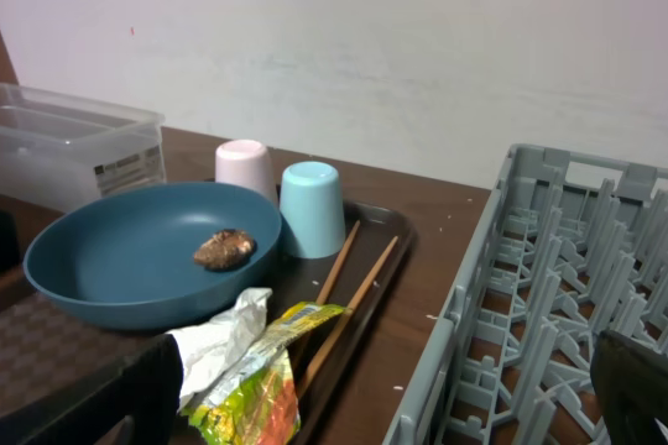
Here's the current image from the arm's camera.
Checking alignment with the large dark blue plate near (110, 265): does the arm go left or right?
left
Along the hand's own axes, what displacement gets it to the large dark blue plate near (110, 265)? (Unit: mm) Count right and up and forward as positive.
-264, -123, 251
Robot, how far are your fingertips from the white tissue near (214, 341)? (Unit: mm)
212
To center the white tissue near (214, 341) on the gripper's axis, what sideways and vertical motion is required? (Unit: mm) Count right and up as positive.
-117, -113
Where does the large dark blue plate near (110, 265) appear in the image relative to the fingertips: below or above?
above
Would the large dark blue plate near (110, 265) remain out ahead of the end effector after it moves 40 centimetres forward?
no
